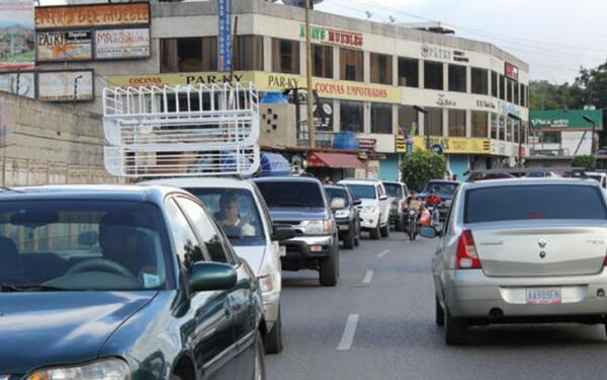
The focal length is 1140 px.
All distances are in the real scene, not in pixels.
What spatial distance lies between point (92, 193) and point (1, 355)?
2.06 metres

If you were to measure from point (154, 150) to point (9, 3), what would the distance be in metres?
47.7

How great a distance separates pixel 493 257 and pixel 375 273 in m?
11.2

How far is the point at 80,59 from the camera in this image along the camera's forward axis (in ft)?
213

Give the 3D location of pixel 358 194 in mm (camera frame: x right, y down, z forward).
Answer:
(1821, 134, 37719)

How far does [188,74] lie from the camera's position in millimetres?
64938

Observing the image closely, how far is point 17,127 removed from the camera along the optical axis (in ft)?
90.3

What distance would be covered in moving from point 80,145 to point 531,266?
2377cm

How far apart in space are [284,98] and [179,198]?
160ft

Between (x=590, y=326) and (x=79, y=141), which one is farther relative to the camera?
(x=79, y=141)

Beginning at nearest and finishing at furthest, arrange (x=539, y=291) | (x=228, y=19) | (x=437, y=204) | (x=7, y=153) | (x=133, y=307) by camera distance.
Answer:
(x=133, y=307) < (x=539, y=291) < (x=7, y=153) < (x=437, y=204) < (x=228, y=19)

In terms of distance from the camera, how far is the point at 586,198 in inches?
469

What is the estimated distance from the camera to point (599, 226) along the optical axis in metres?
11.2

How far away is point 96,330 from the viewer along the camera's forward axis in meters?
4.91

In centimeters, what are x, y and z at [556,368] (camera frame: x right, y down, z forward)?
(228, 160, 1026)

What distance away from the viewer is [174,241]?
20.5 feet

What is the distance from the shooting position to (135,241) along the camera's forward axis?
20.5 feet

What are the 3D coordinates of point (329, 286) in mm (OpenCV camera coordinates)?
(434, 1618, 19219)

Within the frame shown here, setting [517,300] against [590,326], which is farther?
[590,326]

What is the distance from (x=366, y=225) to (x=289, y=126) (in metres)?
17.5

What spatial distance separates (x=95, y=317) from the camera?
16.8 feet

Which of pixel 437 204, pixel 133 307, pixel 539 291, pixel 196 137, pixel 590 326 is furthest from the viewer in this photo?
pixel 437 204

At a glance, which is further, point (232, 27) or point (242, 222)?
point (232, 27)
